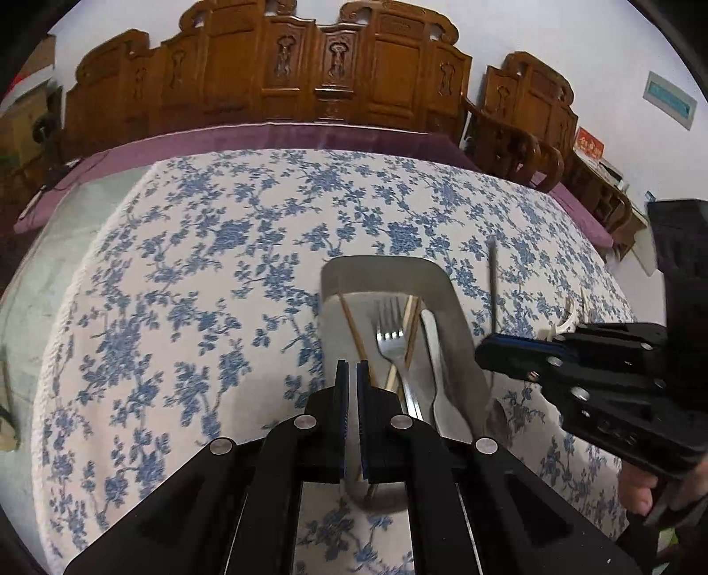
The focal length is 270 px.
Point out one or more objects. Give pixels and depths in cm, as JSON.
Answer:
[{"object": "fork", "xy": [392, 335], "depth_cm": 25.9}, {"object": "tray", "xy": [457, 311], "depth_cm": 23.9}, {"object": "tablecloth", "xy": [199, 274], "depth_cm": 27.4}]

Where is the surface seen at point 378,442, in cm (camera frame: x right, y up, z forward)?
(0.7, -4.3, 7.4)

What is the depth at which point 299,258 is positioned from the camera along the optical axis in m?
0.31

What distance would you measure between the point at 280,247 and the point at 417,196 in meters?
0.26

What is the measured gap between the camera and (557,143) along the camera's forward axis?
1039 millimetres

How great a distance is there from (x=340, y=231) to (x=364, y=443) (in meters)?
0.31

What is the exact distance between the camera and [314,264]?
307mm

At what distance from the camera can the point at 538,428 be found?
21.9 cm

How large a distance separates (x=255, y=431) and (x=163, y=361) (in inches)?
4.47

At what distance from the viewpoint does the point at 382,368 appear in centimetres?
24.0

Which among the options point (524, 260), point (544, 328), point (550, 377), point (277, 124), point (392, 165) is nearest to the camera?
point (550, 377)

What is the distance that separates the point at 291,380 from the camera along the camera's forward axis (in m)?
0.22

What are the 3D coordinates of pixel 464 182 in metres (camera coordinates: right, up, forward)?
(0.240, 0.256, 0.517)

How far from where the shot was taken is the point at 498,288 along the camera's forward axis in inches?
13.05

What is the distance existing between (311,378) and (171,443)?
142 mm

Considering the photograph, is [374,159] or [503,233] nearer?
[503,233]

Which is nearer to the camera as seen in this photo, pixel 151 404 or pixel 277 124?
pixel 151 404

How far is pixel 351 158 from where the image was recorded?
1.623ft
